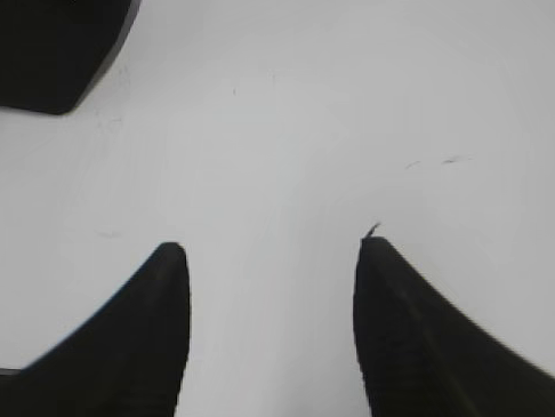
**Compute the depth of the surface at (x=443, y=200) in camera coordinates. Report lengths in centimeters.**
37.4 cm

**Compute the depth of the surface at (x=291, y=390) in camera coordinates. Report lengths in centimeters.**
32.3 cm

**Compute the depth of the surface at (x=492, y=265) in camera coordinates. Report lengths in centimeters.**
35.0 cm

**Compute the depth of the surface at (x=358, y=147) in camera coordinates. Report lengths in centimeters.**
39.9 cm

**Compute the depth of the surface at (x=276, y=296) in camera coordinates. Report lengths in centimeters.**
35.0 cm

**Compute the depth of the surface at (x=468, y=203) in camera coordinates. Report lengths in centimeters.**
37.1 cm

